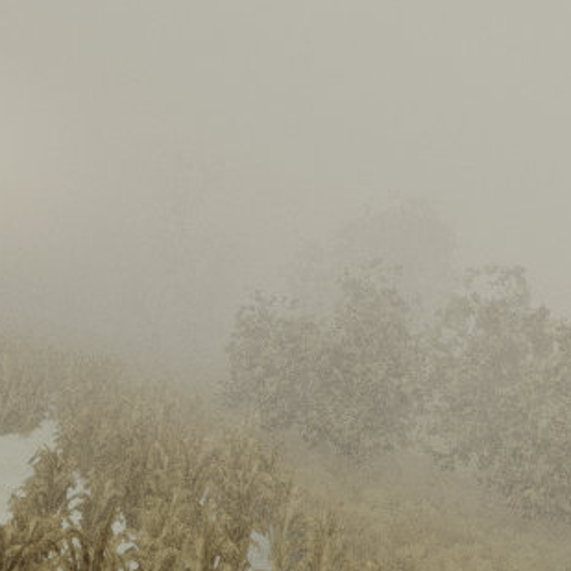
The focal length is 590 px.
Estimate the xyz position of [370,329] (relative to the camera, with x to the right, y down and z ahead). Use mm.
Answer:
(3064, 1510, 20874)

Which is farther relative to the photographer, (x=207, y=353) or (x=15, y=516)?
(x=207, y=353)

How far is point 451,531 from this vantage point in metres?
13.1

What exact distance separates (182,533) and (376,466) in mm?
11812

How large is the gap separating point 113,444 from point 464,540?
26.6ft

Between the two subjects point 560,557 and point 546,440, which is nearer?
point 560,557

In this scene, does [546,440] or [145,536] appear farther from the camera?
[546,440]

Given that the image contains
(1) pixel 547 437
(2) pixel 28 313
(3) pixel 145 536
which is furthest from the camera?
(2) pixel 28 313

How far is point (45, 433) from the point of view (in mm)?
18127

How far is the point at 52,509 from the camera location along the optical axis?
10757 millimetres

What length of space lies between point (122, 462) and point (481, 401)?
446 inches

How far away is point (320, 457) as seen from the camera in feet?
59.9

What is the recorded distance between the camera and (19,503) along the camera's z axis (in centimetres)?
771

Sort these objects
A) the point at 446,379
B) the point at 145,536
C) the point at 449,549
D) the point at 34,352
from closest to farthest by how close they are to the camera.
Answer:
the point at 145,536, the point at 449,549, the point at 446,379, the point at 34,352

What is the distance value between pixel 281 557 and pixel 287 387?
42.2 ft

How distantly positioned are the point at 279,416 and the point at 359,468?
11.3 ft

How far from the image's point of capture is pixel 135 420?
16129 millimetres

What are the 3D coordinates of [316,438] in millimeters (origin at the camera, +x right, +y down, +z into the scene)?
(1019, 4549, 18227)

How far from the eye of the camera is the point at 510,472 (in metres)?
16.4

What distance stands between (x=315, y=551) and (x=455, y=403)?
35.7ft
